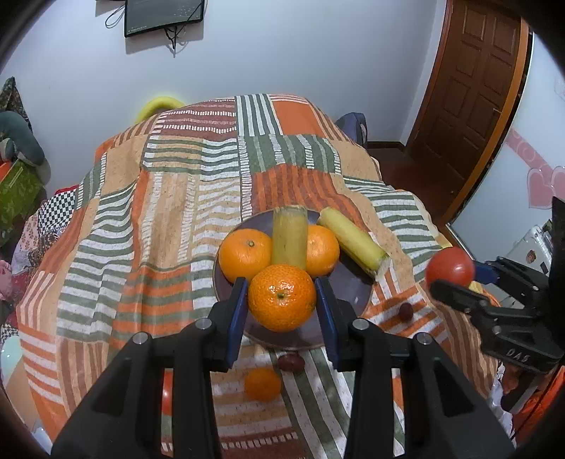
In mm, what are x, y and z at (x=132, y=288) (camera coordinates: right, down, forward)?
(-188, 76, 215)

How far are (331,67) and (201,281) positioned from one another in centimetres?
148.1

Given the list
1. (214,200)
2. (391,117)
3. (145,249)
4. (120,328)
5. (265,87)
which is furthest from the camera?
(391,117)

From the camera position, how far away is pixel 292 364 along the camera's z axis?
182mm

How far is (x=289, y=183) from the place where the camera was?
1.252ft

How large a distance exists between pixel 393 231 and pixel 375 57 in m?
1.571

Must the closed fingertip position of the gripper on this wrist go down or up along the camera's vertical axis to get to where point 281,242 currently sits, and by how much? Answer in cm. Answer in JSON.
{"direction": "up", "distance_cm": 2.1}

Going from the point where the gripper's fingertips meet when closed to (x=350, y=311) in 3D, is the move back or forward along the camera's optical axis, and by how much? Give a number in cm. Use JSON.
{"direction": "back", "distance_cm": 4.3}

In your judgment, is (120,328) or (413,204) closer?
(120,328)

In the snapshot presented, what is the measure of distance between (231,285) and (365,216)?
23.4cm

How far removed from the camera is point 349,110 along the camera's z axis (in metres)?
1.440

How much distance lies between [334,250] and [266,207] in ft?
0.458

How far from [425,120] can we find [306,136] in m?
1.848

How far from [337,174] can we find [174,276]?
36.3cm

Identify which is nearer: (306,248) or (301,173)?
(306,248)

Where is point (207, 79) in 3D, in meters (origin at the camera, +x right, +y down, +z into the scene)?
(-0.413, -0.812, 0.931)

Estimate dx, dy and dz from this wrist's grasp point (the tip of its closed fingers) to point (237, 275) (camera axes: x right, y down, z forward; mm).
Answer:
(-48, 15, 90)

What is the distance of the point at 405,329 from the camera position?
8.62 inches

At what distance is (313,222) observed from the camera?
296 millimetres

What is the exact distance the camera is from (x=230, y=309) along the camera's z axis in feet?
0.291

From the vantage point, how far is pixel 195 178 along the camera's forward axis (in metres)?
0.372

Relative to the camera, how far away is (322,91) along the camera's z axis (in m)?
1.248

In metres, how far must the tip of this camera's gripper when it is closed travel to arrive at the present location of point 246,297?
0.030

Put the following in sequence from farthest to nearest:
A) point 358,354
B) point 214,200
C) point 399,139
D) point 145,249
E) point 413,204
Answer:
point 399,139 → point 413,204 → point 214,200 → point 145,249 → point 358,354

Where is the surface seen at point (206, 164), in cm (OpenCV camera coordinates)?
(-15.2, -12.4, 39.7)

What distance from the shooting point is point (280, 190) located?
1.196ft

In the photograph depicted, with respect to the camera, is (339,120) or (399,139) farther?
(399,139)
